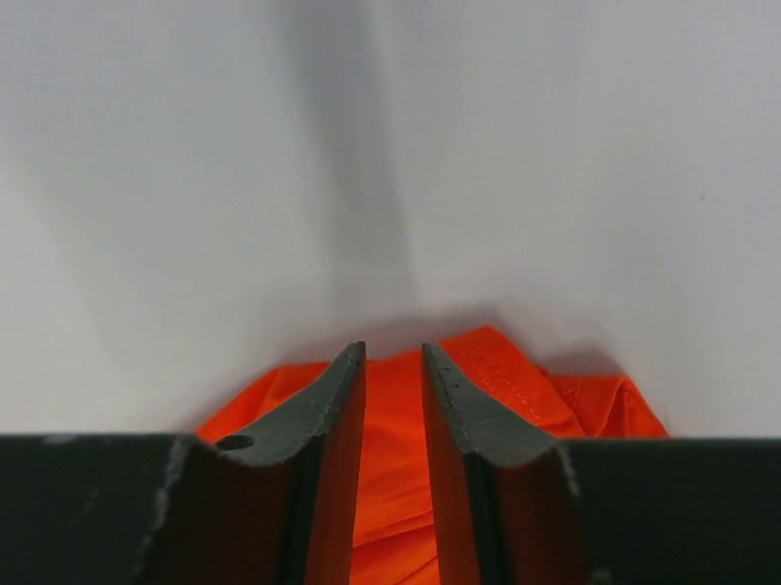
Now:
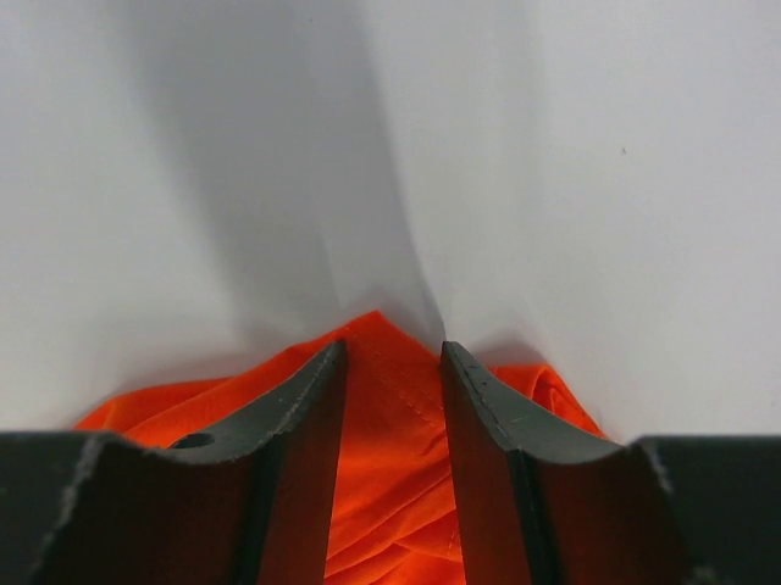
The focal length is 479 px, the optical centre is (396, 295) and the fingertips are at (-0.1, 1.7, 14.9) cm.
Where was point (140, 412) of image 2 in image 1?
[292, 381]
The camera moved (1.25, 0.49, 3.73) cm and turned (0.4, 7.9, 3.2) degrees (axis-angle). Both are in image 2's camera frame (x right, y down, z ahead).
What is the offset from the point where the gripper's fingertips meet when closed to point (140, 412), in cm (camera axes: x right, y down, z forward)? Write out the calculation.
In image 1: (292, 381)
Lens distortion: small
Corrected for the turn = (292, 381) rotated by (-0.4, -7.9, -3.2) degrees = (225, 396)
Shift in x = 225 - 140 = 85 px
Pixels from centre = 225 - 396 = -171 px
Depth = (focal length * move right - pixels from centre * move ahead) / shift = (479 * 1.25 - (-171) * 3.73) / 85 = (598.75 - (-637.83)) / 85 = 1236.58 / 85 = 14.5 cm
Right of the camera = (x - centre x) * depth / focal length = (140 - 396) * 14.5 / 479 = -7.7 cm
Down from the camera = (y - centre y) * depth / focal length = (412 - 295) * 14.5 / 479 = 3.5 cm
From the fingertips = (right, down, depth) - fingertips = (-7.7, 3.5, 14.5) - (-0.1, 1.7, 14.9) = (-7.6, 1.8, -0.4) cm
Would the fingertips close on that exact spot? no
